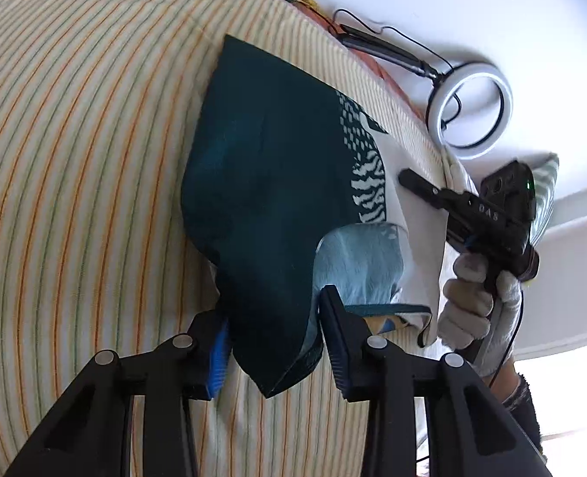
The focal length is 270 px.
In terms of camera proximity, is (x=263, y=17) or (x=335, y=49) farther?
(x=335, y=49)

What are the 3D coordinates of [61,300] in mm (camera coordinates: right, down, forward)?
(-104, 30, 83)

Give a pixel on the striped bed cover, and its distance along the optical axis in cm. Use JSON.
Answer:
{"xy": [62, 168], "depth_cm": 8.9}

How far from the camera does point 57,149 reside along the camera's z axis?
8.7cm

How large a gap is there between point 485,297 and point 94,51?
1.110 ft

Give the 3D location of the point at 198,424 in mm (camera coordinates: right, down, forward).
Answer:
(-48, 100, 109)

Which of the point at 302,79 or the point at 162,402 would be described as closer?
the point at 162,402

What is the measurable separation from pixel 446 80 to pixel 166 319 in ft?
1.800

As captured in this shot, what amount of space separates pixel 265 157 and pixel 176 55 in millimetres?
99

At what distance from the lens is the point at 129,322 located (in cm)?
10.3

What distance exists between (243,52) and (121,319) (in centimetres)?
19.5

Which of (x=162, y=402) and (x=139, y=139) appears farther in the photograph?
(x=139, y=139)

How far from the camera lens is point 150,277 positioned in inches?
4.45

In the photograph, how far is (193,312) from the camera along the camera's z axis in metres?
0.124

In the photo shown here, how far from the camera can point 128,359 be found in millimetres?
65

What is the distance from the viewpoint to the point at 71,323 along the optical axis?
0.084 metres

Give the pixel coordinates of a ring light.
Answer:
[472,112]

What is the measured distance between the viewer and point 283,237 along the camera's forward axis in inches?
5.11

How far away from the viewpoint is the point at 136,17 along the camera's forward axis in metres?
0.116
